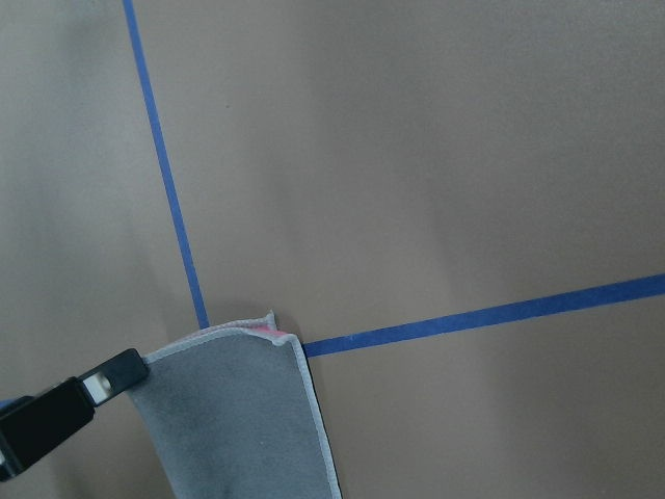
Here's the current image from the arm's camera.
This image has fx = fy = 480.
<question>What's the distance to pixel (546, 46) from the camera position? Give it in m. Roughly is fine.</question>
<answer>0.26 metres.</answer>
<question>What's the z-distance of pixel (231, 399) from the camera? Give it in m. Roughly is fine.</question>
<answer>0.35 metres.</answer>
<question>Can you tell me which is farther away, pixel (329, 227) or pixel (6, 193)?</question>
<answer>Pixel (6, 193).</answer>
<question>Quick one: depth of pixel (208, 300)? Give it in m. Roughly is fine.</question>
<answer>0.38 metres.</answer>
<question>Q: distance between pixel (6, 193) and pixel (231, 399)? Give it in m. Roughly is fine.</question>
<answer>0.35 metres.</answer>
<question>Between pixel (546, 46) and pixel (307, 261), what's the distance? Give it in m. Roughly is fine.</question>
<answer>0.19 metres.</answer>
